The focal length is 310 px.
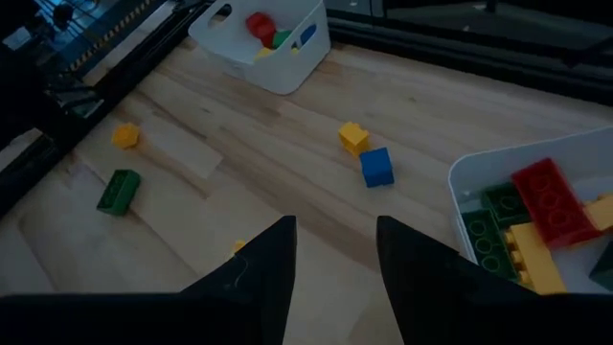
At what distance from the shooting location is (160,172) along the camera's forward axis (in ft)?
1.51

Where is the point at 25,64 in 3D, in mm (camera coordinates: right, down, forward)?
(-435, -168, 471)

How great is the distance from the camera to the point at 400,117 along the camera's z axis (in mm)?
385

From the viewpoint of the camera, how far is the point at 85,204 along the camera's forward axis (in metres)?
0.48

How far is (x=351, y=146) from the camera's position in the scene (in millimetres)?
359

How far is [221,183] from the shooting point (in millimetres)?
416

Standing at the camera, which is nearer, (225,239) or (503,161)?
(503,161)

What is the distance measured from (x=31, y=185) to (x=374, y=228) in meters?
0.60

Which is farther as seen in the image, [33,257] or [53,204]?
[53,204]

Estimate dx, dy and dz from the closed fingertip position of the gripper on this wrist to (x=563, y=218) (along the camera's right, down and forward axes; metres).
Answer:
(0.181, 0.015, 0.124)

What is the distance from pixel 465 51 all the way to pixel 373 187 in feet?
0.70

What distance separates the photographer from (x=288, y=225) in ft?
0.32

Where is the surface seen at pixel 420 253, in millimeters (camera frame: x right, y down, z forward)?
(27, 19, 75)

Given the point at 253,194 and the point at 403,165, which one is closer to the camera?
the point at 403,165

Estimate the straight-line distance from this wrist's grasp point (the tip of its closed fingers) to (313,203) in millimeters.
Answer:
253

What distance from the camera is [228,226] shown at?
0.38 metres

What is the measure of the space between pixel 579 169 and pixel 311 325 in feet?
0.91

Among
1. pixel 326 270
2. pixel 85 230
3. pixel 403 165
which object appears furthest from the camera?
pixel 85 230

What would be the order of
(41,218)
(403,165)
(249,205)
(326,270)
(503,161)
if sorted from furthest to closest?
1. (41,218)
2. (249,205)
3. (403,165)
4. (326,270)
5. (503,161)

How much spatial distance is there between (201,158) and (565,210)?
416mm

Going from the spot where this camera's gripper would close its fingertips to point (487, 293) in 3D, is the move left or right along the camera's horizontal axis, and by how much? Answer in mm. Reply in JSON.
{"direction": "right", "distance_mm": 22}

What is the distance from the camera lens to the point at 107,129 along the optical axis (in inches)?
22.01

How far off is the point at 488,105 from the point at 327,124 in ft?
0.63

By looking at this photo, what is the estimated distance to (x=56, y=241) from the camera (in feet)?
1.50

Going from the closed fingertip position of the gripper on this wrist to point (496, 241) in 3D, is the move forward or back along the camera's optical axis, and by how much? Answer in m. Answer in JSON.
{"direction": "forward", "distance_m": 0.155}

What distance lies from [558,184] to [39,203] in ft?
2.30

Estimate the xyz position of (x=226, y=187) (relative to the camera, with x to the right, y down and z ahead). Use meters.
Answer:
(-0.110, 0.017, 0.411)
